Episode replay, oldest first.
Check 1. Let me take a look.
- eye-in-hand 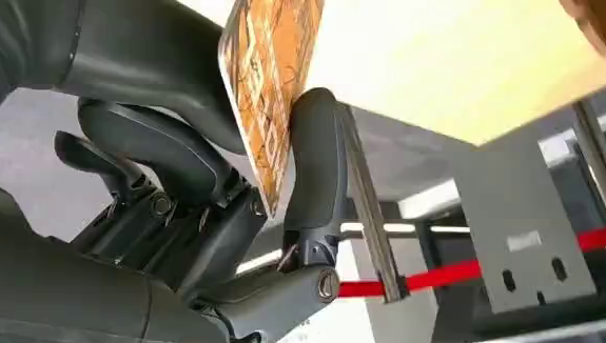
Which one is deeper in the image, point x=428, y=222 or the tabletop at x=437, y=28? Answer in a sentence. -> Point x=428, y=222 is the more distant one.
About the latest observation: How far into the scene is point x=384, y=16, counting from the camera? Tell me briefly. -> Roughly 33.7 cm from the viewpoint.
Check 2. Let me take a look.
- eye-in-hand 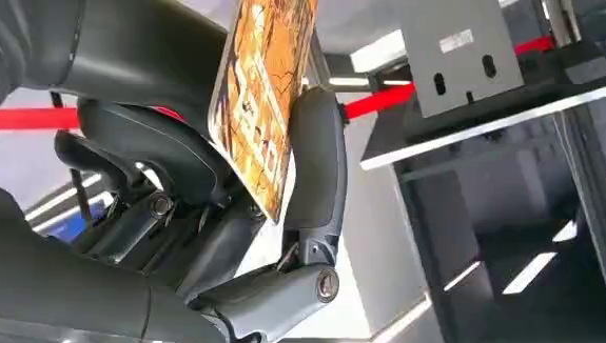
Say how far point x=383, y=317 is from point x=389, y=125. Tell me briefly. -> Best guess: 252.7 cm.
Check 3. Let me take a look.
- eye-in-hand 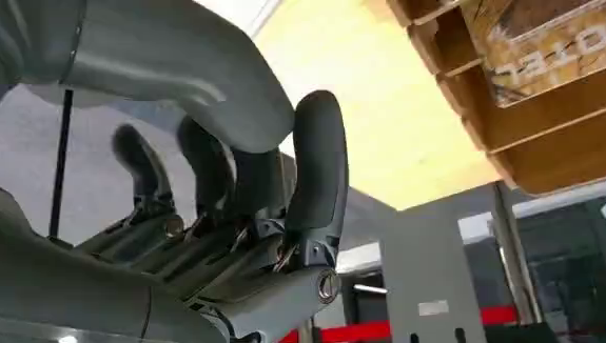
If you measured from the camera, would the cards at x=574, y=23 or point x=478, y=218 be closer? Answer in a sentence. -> The cards at x=574, y=23 are the nearer one.
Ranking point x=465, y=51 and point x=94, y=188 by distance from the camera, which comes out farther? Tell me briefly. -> Farther: point x=94, y=188
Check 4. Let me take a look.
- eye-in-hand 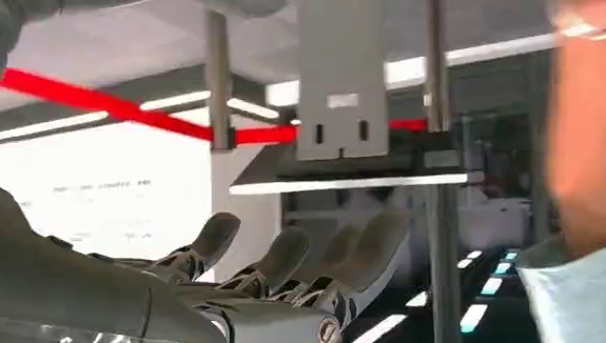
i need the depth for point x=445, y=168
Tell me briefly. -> 98.0 cm from the camera.
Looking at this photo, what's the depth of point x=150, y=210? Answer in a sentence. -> Its depth is about 341.7 cm.
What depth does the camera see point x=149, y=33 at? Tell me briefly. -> Maybe 269.8 cm.
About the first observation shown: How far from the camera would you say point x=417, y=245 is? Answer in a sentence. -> That's 401.8 cm.
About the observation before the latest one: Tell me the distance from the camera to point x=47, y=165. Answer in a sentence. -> That's 198.9 cm.
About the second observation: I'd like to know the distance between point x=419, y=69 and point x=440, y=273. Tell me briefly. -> About 346.3 cm apart.
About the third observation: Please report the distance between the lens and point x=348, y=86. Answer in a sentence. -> I'd estimate 38.2 cm.
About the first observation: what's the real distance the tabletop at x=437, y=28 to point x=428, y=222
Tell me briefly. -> Straight line: 401.3 cm.
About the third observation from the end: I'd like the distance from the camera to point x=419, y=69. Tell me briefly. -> 100.8 cm or so.
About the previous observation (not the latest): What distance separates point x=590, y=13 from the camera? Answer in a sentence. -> It's roughly 16.3 cm from the lens.
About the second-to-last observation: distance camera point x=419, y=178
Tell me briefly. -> 58.0 cm from the camera.
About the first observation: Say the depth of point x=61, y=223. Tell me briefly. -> Roughly 272.0 cm from the viewpoint.
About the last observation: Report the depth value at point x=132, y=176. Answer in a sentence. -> The camera is 351.2 cm from point x=132, y=176.
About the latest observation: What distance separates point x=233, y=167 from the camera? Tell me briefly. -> Somewhere near 346.8 cm.
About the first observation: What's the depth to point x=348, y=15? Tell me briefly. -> 32.4 cm or so.
